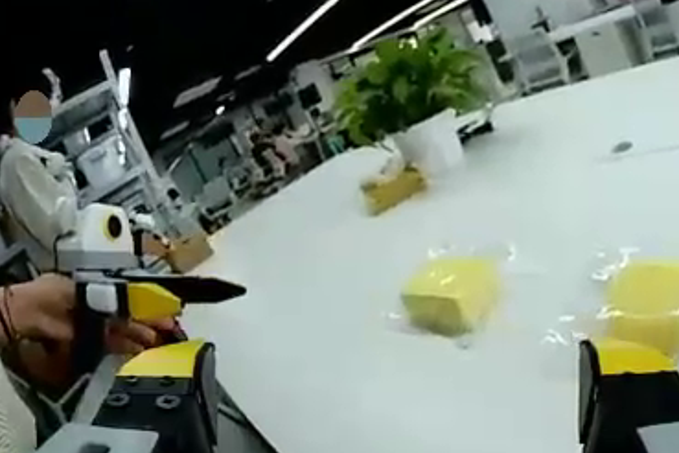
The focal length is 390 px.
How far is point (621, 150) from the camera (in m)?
0.538
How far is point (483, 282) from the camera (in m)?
0.358
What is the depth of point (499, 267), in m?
0.430
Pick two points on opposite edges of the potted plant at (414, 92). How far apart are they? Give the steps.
Real size ≈ 28.0 cm
Opposite edges: (394, 139), (442, 29)
Apparent size = √((442 − 394)² + (139 − 29)²) = 120 px
